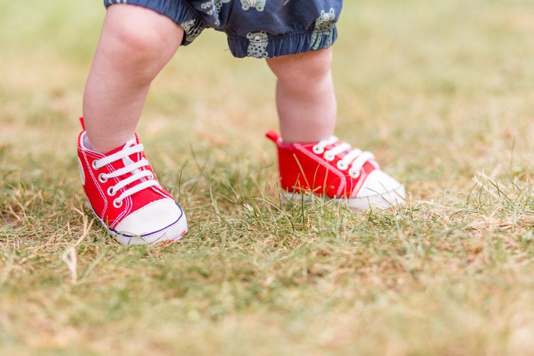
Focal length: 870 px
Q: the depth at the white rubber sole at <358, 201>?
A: roughly 76.6 centimetres
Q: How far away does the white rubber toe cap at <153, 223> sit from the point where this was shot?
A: roughly 69.9 centimetres
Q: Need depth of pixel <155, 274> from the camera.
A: roughly 62.8 centimetres
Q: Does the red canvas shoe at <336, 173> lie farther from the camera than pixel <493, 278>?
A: yes
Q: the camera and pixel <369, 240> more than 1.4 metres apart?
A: no
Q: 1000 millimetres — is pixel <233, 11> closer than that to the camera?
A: yes
